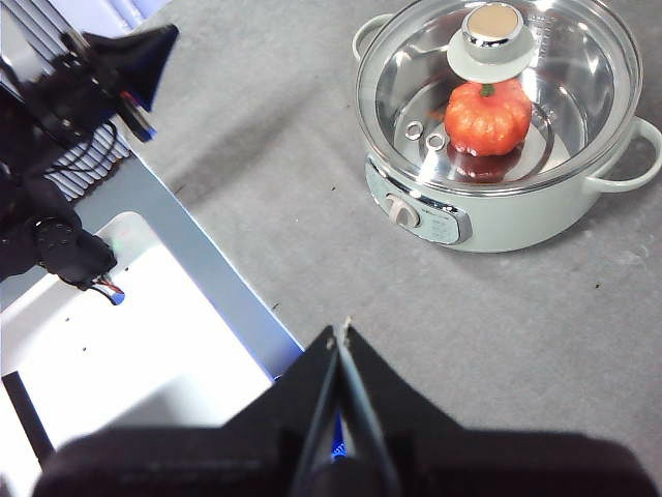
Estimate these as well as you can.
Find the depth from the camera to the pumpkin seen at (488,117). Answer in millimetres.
Roughly 437 millimetres.
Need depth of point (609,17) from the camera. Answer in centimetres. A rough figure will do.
Roughly 41 centimetres.
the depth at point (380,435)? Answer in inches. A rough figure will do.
Roughly 3 inches.
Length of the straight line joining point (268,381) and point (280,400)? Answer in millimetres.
Roughly 426 millimetres.
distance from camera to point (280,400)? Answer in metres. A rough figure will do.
Roughly 0.09 metres.
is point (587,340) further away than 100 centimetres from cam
No.
